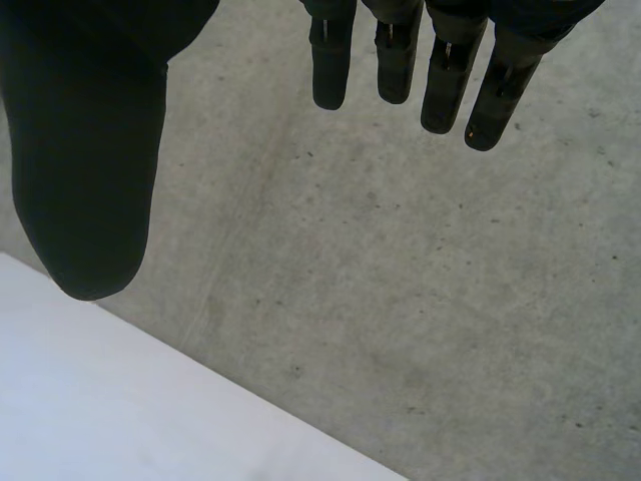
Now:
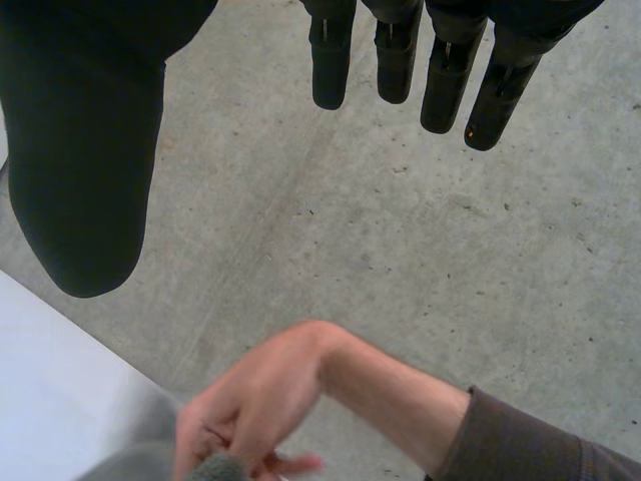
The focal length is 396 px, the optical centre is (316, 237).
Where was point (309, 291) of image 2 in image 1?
[316, 236]
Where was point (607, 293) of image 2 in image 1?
[630, 207]
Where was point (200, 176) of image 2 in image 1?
[188, 129]
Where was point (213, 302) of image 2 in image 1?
[218, 258]
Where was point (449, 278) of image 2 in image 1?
[461, 208]
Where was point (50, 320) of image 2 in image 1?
[53, 293]
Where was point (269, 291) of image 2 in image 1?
[274, 241]
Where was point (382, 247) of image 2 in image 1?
[387, 182]
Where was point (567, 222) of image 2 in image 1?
[584, 136]
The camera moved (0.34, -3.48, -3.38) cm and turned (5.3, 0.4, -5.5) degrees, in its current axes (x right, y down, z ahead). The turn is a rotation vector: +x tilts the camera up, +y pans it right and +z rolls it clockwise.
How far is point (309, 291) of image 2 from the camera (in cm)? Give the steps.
Match in image 1: (316, 236)
Lens distortion: small
With the camera's turn undone = (316, 236) rotated by (-5.3, -0.4, 5.5) degrees = (312, 273)
Parallax in y = 273 - 291 = -18 px
Pixels from centre = 273 - 237 = 36 px
Depth = (focal length * move down - pixels from centre * move ahead) / parallax = (396 * (-3.48) - 36 * (-3.38)) / (-18) = (-1378.08 - (-121.68)) / (-18) = -1256.4 / (-18) = 69.8 cm
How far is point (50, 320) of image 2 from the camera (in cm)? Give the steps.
Match in image 1: (53, 293)
Lens distortion: small
With the camera's turn undone = (53, 293) rotated by (-5.3, -0.4, 5.5) degrees = (39, 305)
Parallax in y = 305 - 320 = -15 px
Pixels from centre = 305 - 237 = 68 px
Depth = (focal length * move down - pixels from centre * move ahead) / parallax = (396 * (-3.48) - 68 * (-3.38)) / (-15) = (-1378.08 - (-229.84)) / (-15) = -1148.24 / (-15) = 76.5 cm
